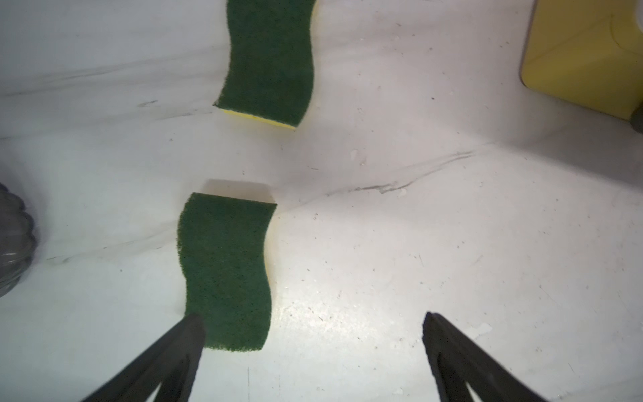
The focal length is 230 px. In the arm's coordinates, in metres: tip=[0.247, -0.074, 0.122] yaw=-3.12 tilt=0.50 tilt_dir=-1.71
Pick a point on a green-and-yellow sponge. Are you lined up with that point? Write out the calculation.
Green-and-yellow sponge: at (226, 268)
Going straight down, the gripper lands at: (305, 261)
Gap right in the image ≈ -0.061 m
Gap up in the image ≈ 0.002 m
Image right, in the arm's axes = (cos(yaw), sin(yaw)) = (cos(-3.12), sin(-3.12)) = (-1.000, -0.022)
Image up, in the arm's axes = (-sin(yaw), cos(yaw)) = (0.022, -1.000)
Move = gap right × image right + gap up × image up = -0.061 × (-1.000, -0.022) + 0.002 × (0.022, -1.000) = (0.061, -0.001) m
Target = tip + move = (0.247, -0.074) + (0.061, -0.001) = (0.308, -0.075) m
Length of the move = √(0.061² + (-0.001)²) = 0.061 m
Lined up (within 0.02 m)? 0.061 ≥ 0.02, so no
